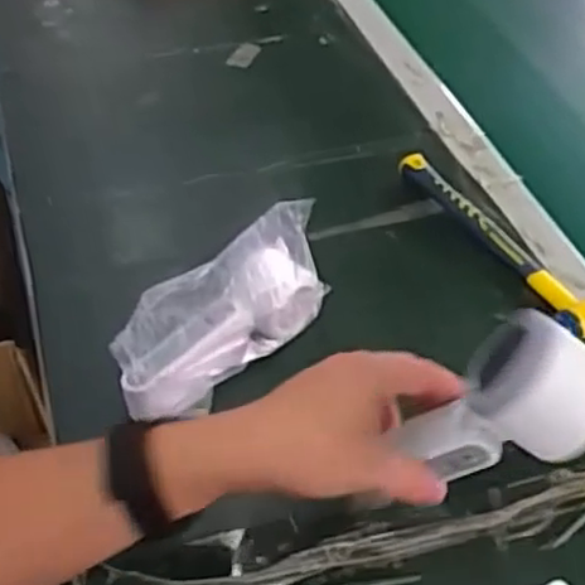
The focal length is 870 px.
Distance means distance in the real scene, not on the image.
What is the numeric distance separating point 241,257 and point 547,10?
1.11 m

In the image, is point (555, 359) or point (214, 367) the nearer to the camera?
point (555, 359)

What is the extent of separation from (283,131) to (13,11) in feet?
1.29

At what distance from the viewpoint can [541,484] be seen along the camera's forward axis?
0.56m

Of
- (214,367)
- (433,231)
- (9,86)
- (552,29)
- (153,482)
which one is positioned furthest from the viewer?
(552,29)

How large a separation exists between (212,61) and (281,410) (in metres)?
0.60

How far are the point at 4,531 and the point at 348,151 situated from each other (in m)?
0.51

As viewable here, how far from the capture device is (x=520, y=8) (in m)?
1.57

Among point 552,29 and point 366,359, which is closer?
point 366,359

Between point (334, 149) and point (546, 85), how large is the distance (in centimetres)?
89.0

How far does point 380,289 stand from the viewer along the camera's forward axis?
0.72 metres

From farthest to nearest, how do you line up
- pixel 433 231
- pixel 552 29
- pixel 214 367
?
pixel 552 29
pixel 433 231
pixel 214 367

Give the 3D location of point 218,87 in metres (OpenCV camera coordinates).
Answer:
(-0.077, -0.213, 0.924)

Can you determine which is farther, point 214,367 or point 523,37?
point 523,37

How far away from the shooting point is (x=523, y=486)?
561 millimetres

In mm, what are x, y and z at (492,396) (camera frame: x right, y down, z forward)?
(95, 50, 411)

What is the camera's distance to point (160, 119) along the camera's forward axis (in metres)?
0.89

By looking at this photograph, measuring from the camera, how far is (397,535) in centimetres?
53.6

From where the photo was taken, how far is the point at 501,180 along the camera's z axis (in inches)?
31.81

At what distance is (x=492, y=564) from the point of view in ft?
1.69

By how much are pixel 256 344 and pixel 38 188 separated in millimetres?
354

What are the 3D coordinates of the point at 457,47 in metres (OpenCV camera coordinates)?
(0.316, -0.469, 1.704)

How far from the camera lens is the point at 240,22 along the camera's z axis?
3.347 feet
